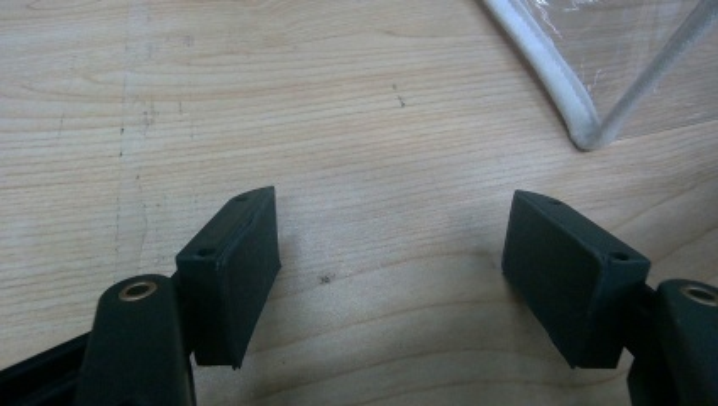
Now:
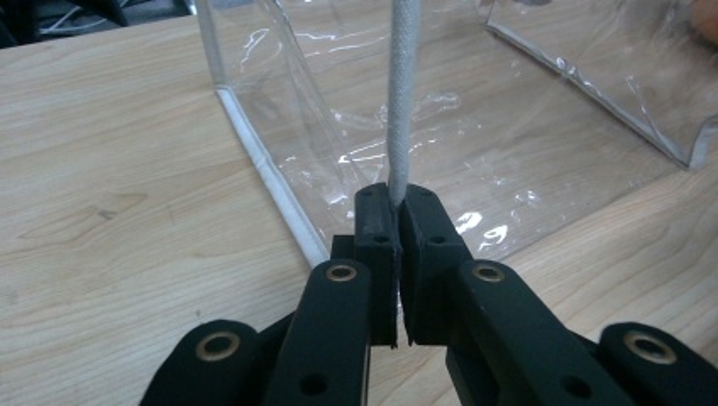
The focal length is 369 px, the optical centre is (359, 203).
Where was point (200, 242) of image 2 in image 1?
[390, 23]
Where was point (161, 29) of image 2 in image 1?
out of view
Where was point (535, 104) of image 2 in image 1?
out of view
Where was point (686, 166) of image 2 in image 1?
out of view
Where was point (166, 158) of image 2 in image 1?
out of view
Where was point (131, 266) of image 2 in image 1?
[311, 33]
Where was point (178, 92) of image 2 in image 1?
out of view
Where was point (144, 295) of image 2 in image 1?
[328, 62]
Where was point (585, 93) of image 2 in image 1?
out of view
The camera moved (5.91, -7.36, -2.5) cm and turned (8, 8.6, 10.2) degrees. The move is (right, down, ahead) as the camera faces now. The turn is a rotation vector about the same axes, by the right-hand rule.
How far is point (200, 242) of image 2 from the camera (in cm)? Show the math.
Match in image 1: (390, 23)
Lens distortion: small
Without the rotation = (390, 23) rotated by (-8, -8.6, -10.2) degrees = (308, 85)
Disparity in y = 85 − 242 = -157 px
Pixels from centre = 85 − 203 = -118 px
Depth = (focal length × move down − pixels from centre × move ahead) ÷ disparity = (369 × (-7.36) − (-118) × (-2.5)) ÷ (-157) = (-2715.84 − 295) ÷ (-157) = -3010.84 ÷ (-157) = 19.2 cm
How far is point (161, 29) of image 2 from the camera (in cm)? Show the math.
Match in image 1: out of view, so can't triangulate
Depth ≈ 31.0 cm
